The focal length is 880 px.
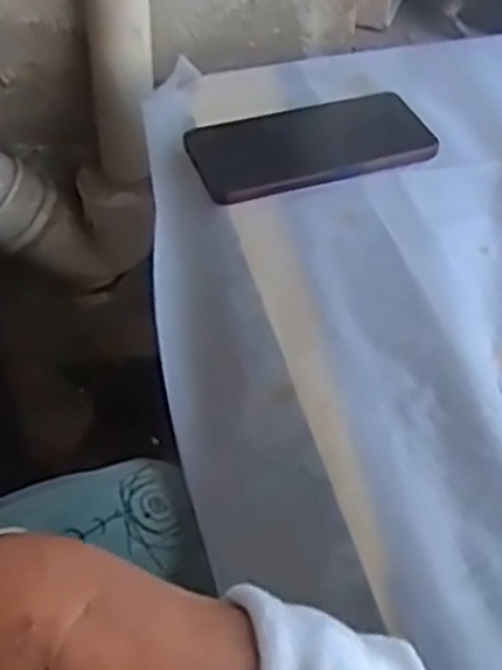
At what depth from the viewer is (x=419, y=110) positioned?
2.084ft

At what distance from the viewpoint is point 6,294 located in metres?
0.831

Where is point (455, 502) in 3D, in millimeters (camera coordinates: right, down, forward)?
(96, 77, 411)

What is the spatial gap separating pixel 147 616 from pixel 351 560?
5.76 inches

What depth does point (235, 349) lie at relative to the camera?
49.7 centimetres

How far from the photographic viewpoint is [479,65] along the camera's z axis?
0.671 metres

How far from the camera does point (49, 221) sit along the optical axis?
2.573 ft

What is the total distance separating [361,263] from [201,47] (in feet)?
1.110

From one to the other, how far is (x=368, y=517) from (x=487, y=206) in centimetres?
24.3

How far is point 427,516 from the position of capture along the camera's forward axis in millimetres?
409

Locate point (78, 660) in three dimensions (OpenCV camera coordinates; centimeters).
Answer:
(-4.8, 9.2, 27.4)

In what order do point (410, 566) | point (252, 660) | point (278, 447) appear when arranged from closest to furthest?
point (252, 660)
point (410, 566)
point (278, 447)

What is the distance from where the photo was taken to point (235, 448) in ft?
1.521

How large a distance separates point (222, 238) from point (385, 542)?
0.222 metres

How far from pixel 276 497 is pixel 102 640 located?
16.9cm

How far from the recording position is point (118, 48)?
2.350ft

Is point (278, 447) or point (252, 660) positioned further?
point (278, 447)

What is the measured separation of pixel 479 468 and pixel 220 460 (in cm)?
13.2

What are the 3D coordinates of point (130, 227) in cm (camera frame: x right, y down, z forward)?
(-10.7, -10.0, 80.4)

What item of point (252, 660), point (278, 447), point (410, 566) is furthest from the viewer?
point (278, 447)

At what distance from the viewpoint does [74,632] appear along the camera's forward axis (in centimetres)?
28.1
